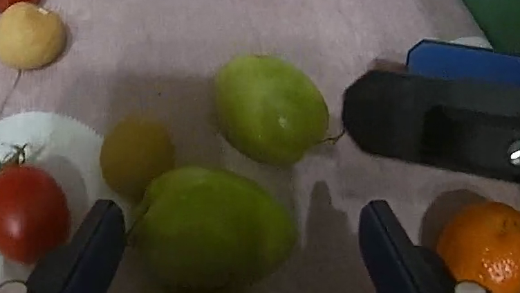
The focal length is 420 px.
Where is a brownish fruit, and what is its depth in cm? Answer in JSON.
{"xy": [137, 156], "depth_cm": 13.3}
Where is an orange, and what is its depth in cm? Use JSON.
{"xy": [489, 249], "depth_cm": 12.9}
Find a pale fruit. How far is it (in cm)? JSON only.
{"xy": [30, 38], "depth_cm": 14.2}
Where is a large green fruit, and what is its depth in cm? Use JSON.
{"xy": [213, 235], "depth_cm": 11.0}
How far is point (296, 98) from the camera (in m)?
0.147
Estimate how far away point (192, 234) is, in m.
0.109
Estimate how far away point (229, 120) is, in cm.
15.0
